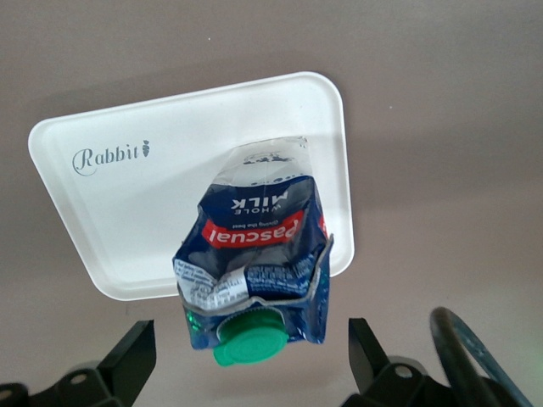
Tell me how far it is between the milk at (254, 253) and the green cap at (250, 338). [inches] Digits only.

1.4

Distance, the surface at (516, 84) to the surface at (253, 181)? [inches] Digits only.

10.1

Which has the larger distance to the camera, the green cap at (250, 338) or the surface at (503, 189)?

surface at (503, 189)

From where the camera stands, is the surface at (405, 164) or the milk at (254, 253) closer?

milk at (254, 253)

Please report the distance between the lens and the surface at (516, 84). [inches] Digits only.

11.3

